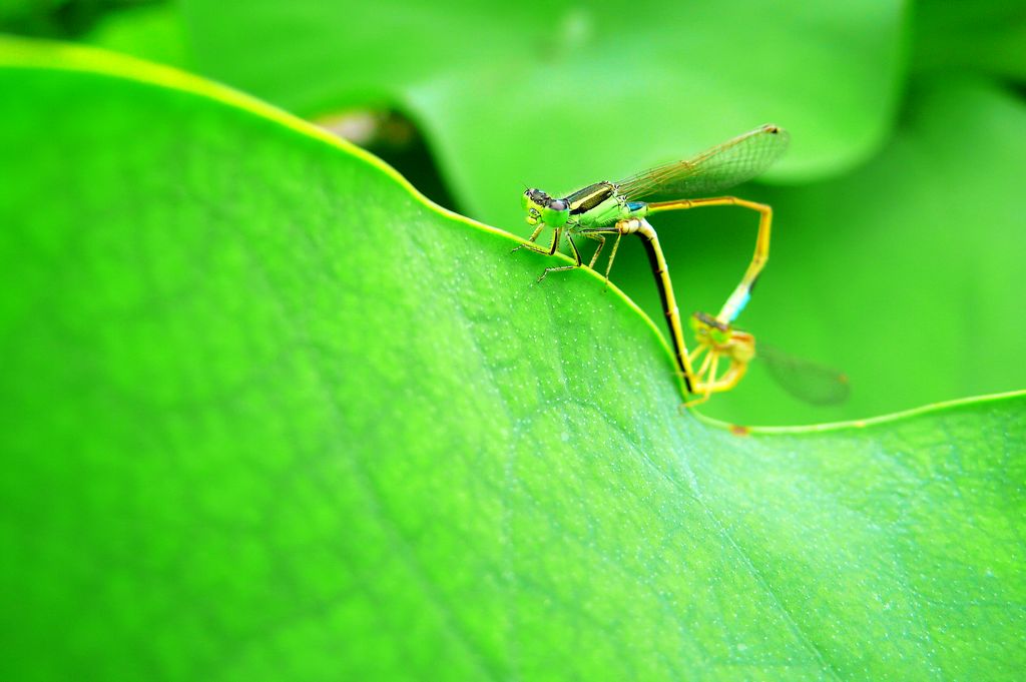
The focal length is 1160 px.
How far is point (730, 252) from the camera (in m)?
0.129
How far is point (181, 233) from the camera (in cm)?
6.0
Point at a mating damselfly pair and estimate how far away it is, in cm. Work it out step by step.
Location: (631, 220)
Edge pixels: (622, 180), (816, 399)
Size in pixels = √((816 − 622)² + (399 − 180)²) = 293 px
Real size ≈ 2.7 cm
Distance = focal length × real size / size in pixels = 1160 × 2.7 / 293 = 10.7 cm
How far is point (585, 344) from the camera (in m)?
0.076
